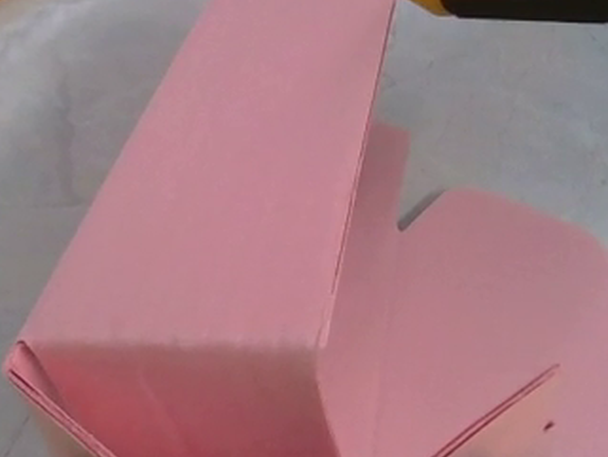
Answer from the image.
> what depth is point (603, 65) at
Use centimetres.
38.8 cm
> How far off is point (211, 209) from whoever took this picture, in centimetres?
9.6 cm
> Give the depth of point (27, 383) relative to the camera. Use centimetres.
8.6 cm
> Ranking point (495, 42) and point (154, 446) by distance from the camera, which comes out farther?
Point (495, 42)
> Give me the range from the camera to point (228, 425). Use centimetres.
8.5 cm
